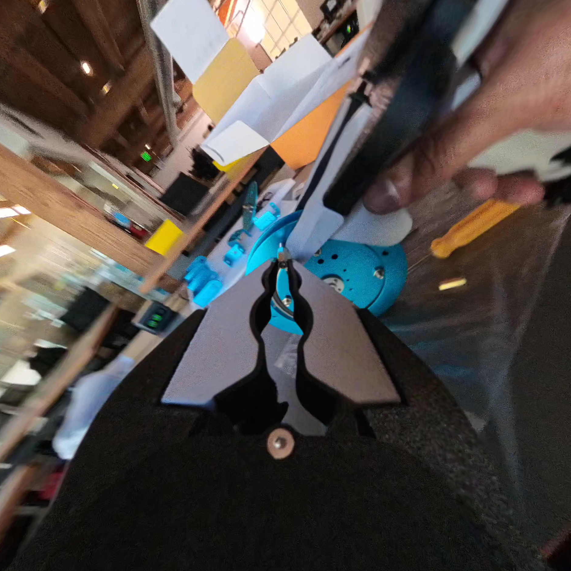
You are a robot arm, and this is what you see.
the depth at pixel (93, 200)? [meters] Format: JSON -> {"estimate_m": 3.43}
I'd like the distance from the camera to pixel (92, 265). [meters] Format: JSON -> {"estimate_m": 3.77}
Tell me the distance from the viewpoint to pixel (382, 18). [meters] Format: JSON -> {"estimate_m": 0.11}
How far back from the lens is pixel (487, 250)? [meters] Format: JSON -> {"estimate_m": 0.18}
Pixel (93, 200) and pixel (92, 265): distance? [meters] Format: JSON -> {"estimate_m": 1.00}
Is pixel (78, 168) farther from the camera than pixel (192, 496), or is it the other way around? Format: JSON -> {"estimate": "pixel (78, 168)"}
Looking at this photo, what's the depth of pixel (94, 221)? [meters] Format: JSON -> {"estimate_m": 2.21}
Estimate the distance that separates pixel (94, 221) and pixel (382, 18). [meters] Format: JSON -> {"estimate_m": 2.78}
